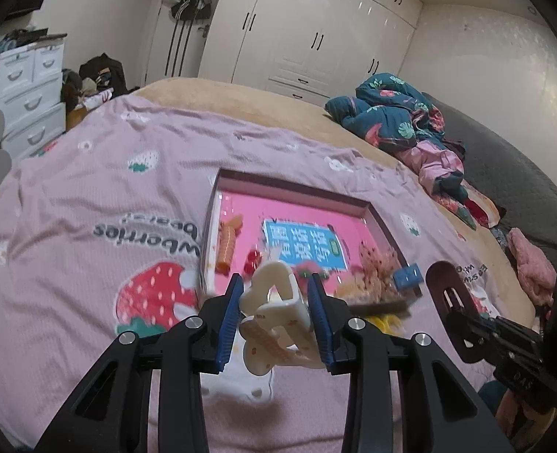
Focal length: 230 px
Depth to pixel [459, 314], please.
12.5 centimeters
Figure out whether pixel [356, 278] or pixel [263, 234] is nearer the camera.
pixel [356, 278]
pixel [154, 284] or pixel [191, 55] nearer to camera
pixel [154, 284]
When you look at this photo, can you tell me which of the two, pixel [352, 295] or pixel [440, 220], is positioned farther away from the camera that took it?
pixel [440, 220]
